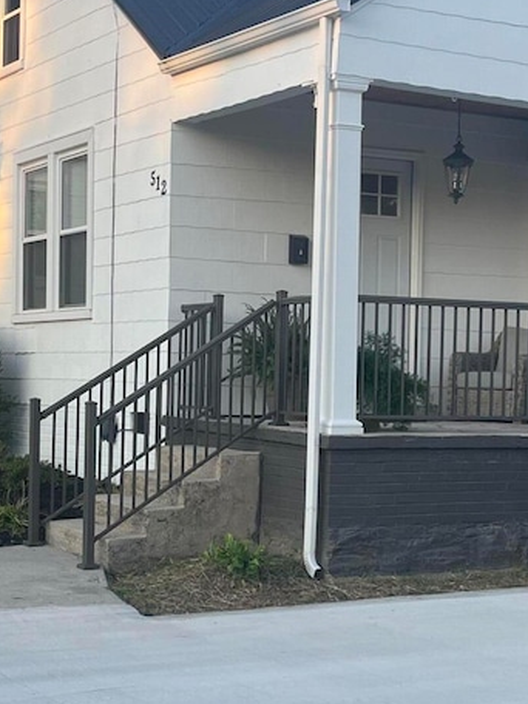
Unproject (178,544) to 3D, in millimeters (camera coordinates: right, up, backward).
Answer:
(-602, -1352, -9649)

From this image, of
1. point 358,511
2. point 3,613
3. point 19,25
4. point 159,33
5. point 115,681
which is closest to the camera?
point 115,681

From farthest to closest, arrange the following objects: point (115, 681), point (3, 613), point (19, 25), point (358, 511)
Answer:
point (19, 25) > point (358, 511) > point (3, 613) > point (115, 681)

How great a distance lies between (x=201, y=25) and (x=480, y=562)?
5101mm

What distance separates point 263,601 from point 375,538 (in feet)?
3.53

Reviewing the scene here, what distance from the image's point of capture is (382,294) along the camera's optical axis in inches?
493

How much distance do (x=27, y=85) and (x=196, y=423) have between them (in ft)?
18.2

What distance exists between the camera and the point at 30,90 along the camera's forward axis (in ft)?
45.8

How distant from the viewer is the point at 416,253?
1243cm

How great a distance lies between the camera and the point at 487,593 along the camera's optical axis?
9.32 metres

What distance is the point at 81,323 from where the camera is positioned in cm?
1273

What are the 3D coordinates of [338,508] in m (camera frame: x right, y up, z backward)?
(0.51, -1.07, -9.40)

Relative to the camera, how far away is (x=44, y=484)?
11460 mm

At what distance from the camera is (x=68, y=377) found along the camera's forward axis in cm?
1293

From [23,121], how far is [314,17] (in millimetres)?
5405

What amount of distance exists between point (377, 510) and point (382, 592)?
23.9 inches

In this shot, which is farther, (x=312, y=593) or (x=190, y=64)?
(x=190, y=64)

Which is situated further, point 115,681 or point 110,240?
point 110,240

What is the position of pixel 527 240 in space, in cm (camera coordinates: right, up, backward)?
(248, 105, -1312)

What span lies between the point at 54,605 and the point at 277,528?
2197mm

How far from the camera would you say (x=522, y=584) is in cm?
970

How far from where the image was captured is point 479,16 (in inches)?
397

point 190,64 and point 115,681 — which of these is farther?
point 190,64
